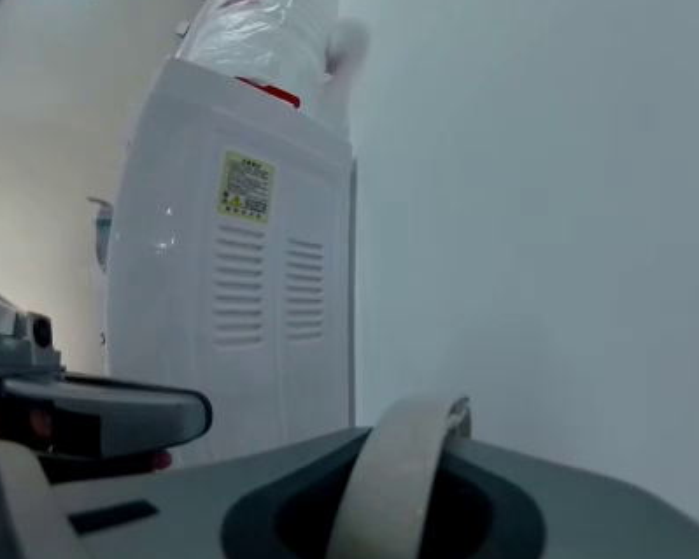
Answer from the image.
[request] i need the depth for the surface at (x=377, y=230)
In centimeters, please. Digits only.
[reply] 35.6
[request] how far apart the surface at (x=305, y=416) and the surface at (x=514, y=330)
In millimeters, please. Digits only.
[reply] 261
